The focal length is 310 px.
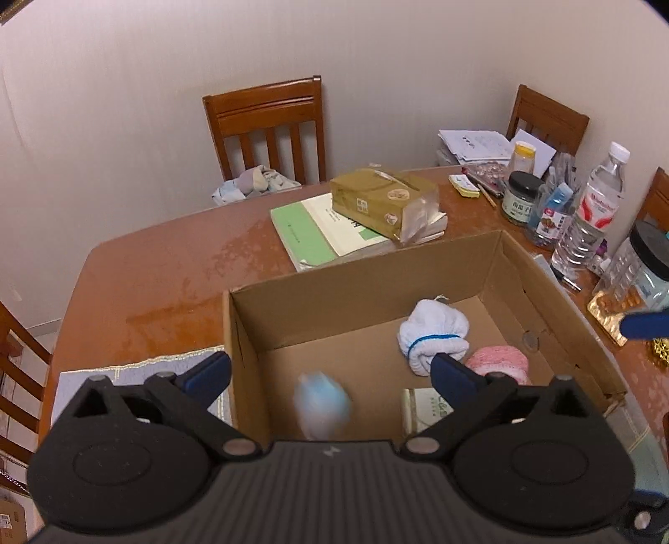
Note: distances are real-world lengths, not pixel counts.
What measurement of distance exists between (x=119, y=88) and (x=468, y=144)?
1.213m

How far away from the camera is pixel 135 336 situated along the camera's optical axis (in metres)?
0.353

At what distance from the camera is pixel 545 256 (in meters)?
0.414

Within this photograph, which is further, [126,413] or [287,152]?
[287,152]

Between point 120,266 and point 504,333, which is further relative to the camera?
point 120,266

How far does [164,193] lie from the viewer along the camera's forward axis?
1.011 meters

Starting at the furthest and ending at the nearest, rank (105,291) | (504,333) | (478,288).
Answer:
(105,291) → (478,288) → (504,333)

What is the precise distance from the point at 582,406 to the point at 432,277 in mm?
255

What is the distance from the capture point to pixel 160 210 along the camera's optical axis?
1052 millimetres

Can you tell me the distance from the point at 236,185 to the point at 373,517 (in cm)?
95.0

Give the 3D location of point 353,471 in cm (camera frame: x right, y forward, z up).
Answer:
(0.4, 5.3, -3.8)

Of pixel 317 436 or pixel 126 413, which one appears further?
pixel 317 436

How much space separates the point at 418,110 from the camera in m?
1.045

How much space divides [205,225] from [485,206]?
19.99 inches

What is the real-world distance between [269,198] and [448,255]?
0.368 meters

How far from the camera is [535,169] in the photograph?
0.963 meters

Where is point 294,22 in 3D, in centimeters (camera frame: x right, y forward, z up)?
(-11.5, 72.8, 81.9)

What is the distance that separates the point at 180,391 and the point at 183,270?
39.7 cm

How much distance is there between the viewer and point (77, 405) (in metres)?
0.063

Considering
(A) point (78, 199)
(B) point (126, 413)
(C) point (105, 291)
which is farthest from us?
(A) point (78, 199)

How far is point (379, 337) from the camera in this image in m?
0.334

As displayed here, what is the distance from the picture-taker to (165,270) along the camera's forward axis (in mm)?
439

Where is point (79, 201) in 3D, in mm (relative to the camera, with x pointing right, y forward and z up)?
(-984, 890, 312)
